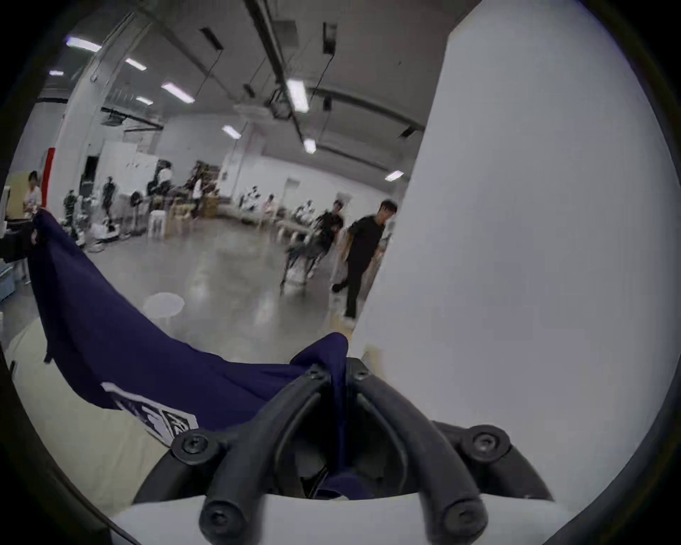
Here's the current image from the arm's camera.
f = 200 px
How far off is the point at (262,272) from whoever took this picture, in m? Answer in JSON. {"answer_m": 3.375}
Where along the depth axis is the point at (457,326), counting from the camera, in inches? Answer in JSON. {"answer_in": 15.6}
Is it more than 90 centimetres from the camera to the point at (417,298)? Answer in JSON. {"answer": false}
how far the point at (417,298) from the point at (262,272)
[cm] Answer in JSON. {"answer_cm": 321.7}
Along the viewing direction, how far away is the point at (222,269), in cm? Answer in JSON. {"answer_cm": 296.2}
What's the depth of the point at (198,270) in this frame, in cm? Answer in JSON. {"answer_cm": 262.2}
